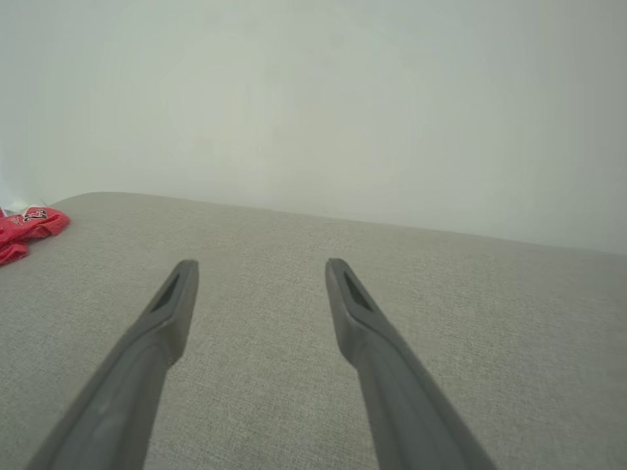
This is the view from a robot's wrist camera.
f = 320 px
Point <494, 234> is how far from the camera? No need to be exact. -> 54 centimetres
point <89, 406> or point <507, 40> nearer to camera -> point <89, 406>
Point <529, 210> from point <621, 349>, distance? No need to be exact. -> 29 centimetres
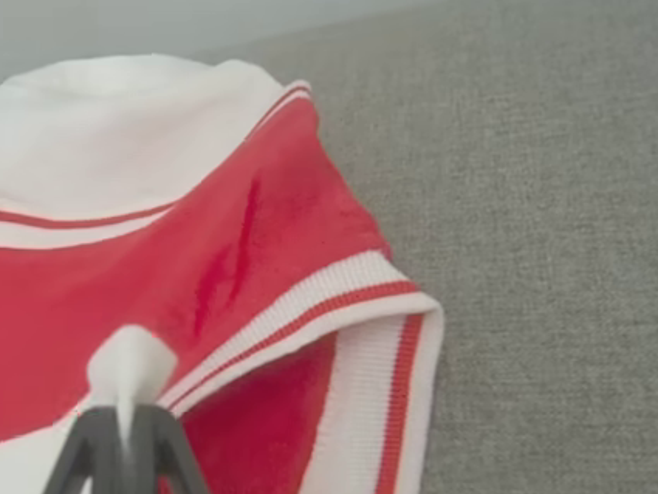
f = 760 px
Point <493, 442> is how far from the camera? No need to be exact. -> 14 centimetres
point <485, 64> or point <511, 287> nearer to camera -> point <511, 287>
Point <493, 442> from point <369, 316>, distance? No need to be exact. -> 3 centimetres
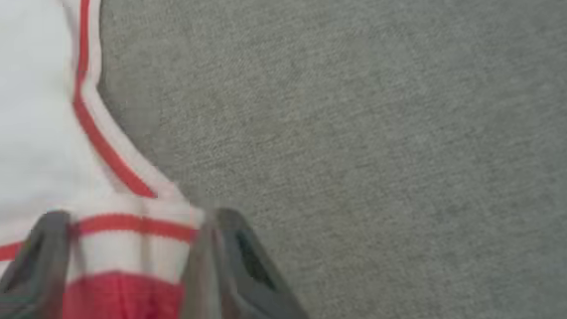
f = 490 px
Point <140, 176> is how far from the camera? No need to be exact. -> 12 centimetres
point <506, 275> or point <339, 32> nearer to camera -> point <506, 275>
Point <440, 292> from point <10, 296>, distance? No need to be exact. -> 8 centimetres
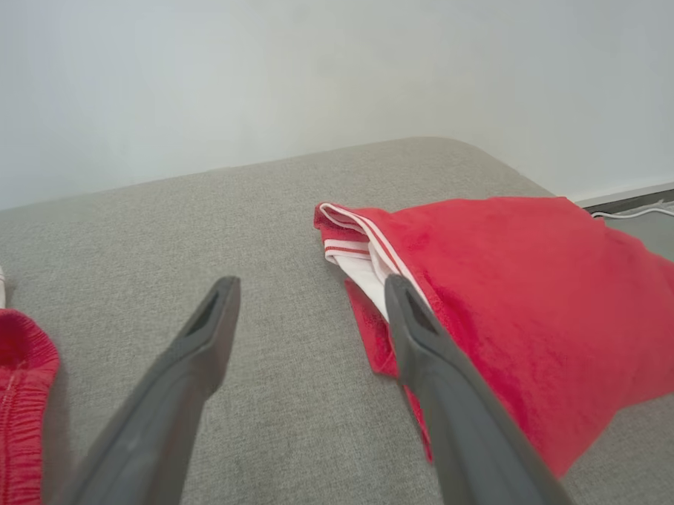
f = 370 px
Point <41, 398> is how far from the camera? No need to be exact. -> 16 centimetres
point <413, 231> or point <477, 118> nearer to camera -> point <413, 231>
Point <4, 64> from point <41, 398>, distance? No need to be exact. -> 46 centimetres
